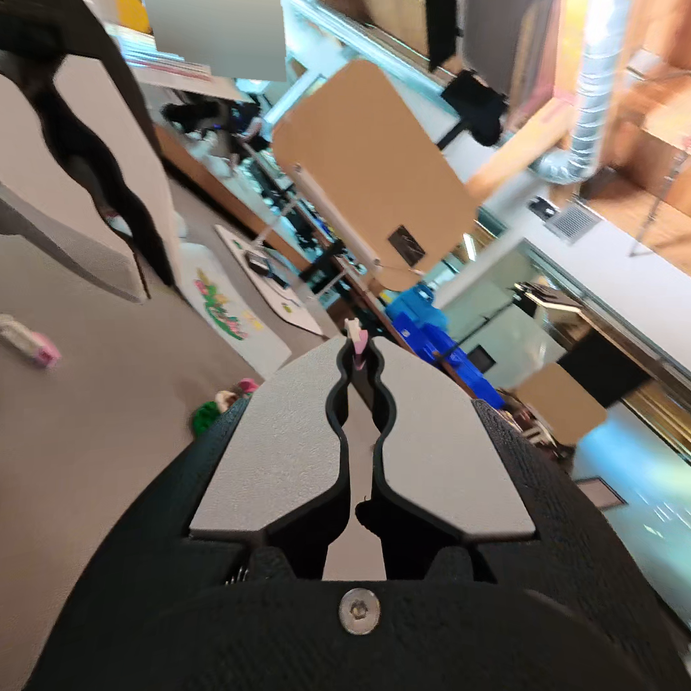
(1) Tell me how far into the scene the surface at 644,272 sits, measured from the camera. I need it in metres. Roughly is fine.
Solution: The camera is 3.4 metres from the surface at 644,272.
(2) How far back from the lens is the surface at 682,109? I need it in metres. Roughly is fine.
Solution: That's 2.4 metres.
(3) Work out how far the surface at 675,482 is from the camera's viewpoint. I need it in metres. Roughly is fine.
Solution: That's 2.9 metres.
(4) Distance from camera to the surface at 184,458: does it exceed 0.06 metres? Yes or no?
Solution: yes
(5) Can you measure the surface at 19,526 to the surface at 557,178? I need it in metres. Roughly is fine.
Solution: Approximately 3.9 metres.
(6) Give me the range from the camera to the surface at 664,476. I need it in metres. Roughly is fine.
Solution: The depth is 3.0 metres.
